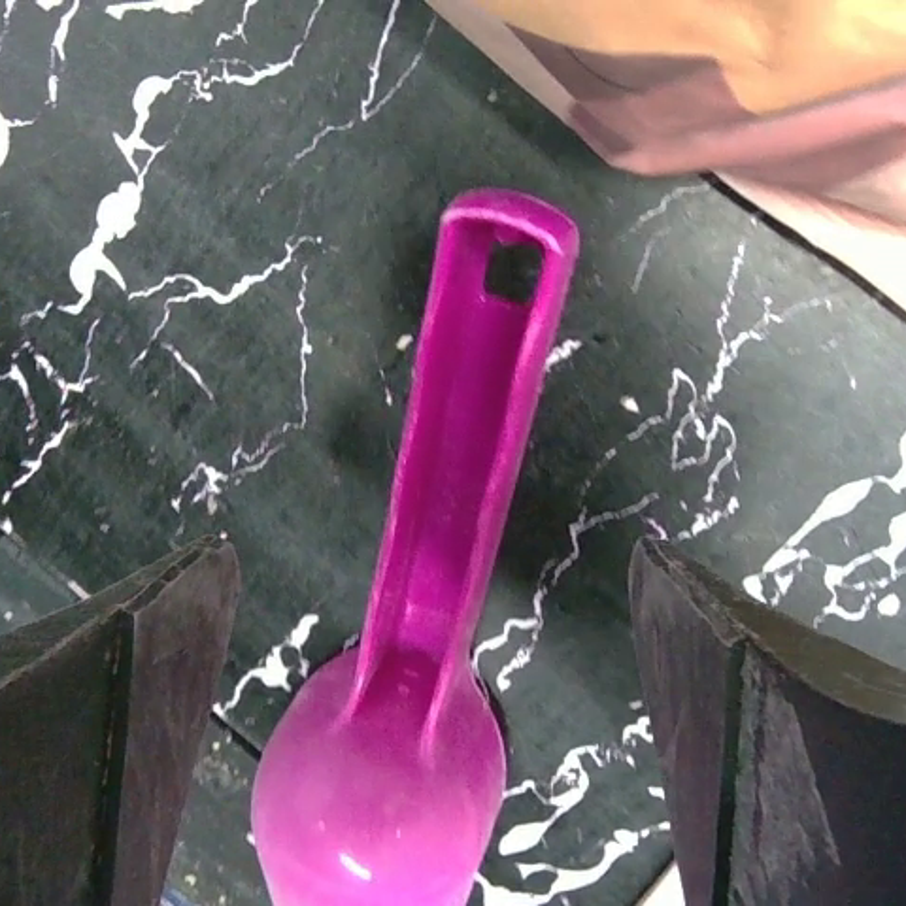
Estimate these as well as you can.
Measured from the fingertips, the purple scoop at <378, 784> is 6 centimetres away.
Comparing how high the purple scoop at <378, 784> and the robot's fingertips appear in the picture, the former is lower.
